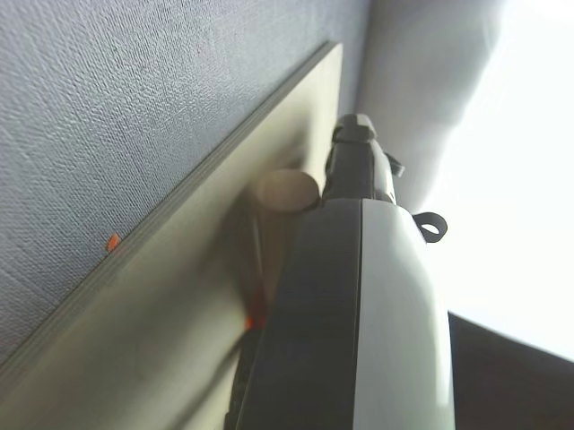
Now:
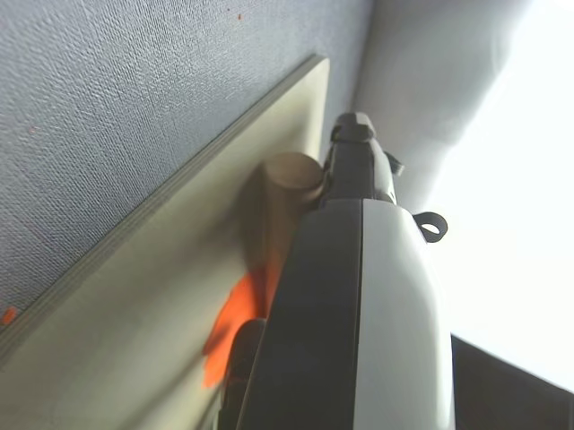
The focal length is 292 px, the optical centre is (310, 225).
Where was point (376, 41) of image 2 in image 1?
[376, 34]
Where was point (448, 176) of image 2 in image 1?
[453, 158]
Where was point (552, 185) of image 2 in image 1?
[552, 156]
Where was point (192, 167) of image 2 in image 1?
[242, 129]
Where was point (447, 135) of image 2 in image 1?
[449, 116]
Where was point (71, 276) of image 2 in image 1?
[154, 214]
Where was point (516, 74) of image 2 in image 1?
[508, 52]
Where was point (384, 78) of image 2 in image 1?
[385, 67]
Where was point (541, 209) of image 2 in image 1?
[544, 180]
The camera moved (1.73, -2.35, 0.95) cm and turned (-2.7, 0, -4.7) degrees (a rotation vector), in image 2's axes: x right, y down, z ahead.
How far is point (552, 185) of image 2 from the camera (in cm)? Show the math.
Same point in image 1: (552, 156)
Lens distortion: too large to triangulate
Depth ≈ 25.8 cm
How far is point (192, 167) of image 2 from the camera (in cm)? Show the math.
Same point in image 1: (242, 129)
Lens distortion: small
Without the rotation = (242, 129) rotated by (2.7, 0, 4.7) degrees = (250, 108)
Disparity in y = 108 - 167 = -59 px
Pixels from centre = 108 - 225 = -117 px
Depth = (focal length * move down - pixels from centre * move ahead) / disparity = (292 * (-2.35) - (-117) * 0.95) / (-59) = (-686.2 - (-111.15)) / (-59) = -575.05 / (-59) = 9.7 cm
